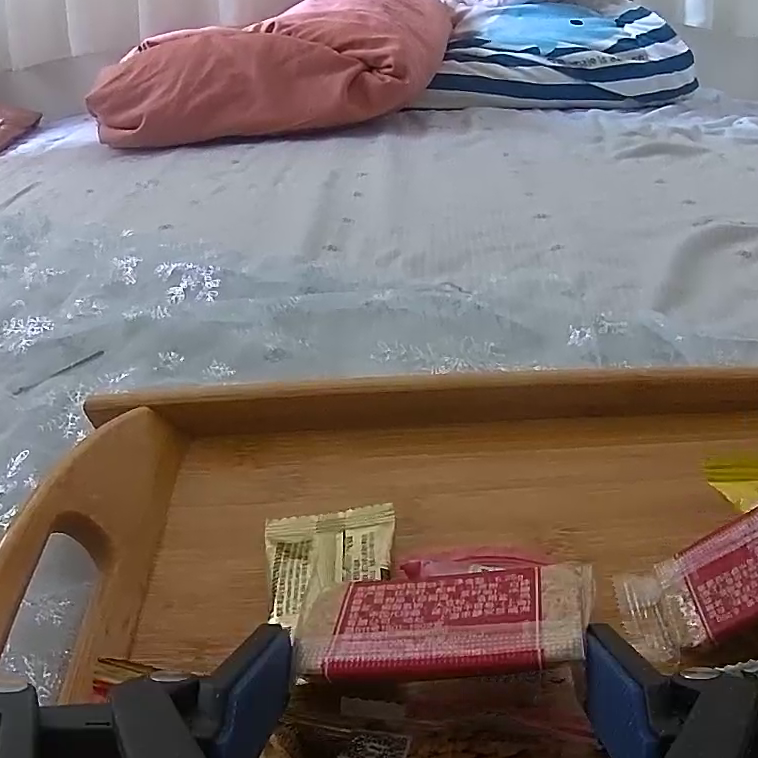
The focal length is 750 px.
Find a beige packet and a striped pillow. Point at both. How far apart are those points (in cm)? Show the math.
Beige packet: pixel (330, 556), depth ≈ 23.4 cm
Striped pillow: pixel (565, 51), depth ≈ 107.3 cm
Offset across the image ≈ 73.5 cm
Depth offset = 107.3 − 23.4 = 83.9 cm
Straight-line distance = √(offset across the image² + depth offset²) = √(73.5² + 83.9²) = 111.5 cm
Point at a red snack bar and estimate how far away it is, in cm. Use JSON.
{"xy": [445, 621], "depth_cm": 15.7}
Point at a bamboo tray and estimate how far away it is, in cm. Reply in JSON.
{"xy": [505, 396], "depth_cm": 29.6}
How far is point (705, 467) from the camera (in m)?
0.264
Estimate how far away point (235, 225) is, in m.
0.568
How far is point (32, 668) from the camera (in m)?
0.182
